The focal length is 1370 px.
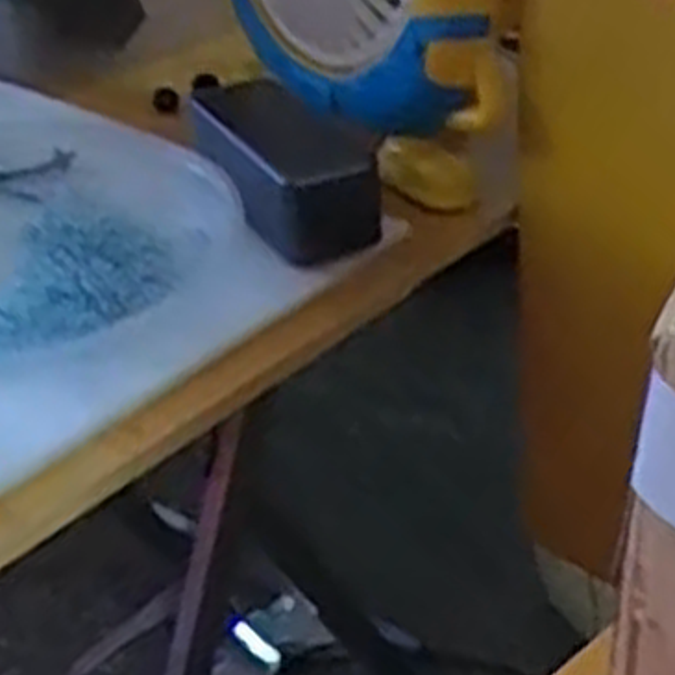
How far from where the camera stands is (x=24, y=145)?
2.612 ft

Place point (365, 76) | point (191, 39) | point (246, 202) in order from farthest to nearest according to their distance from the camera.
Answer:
1. point (191, 39)
2. point (365, 76)
3. point (246, 202)

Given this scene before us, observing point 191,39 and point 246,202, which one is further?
point 191,39

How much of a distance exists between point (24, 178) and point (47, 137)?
0.03 m

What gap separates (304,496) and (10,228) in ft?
3.58

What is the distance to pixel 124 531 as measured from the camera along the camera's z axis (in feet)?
4.10

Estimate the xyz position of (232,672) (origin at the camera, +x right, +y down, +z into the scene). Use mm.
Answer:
(-92, 294, 1214)

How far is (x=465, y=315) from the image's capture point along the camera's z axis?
179.6cm

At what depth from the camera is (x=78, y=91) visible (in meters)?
0.95

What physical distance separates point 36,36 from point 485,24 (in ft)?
1.15

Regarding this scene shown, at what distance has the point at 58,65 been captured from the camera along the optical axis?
97.6cm

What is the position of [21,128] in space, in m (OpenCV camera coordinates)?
(-0.175, -0.117, 0.803)

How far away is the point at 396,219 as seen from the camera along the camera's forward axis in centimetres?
72.2

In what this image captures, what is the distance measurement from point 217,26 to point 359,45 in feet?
0.92

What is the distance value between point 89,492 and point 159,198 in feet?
0.66

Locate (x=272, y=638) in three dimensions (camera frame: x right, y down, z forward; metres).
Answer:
(-0.057, 0.268, 1.225)

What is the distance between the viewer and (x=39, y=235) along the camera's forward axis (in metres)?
0.72

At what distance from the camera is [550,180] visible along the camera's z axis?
2.361 feet

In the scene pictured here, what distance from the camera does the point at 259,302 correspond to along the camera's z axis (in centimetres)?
70.0

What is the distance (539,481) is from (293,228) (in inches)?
8.48

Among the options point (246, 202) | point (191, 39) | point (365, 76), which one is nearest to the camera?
point (246, 202)

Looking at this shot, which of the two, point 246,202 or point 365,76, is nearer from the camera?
point 246,202
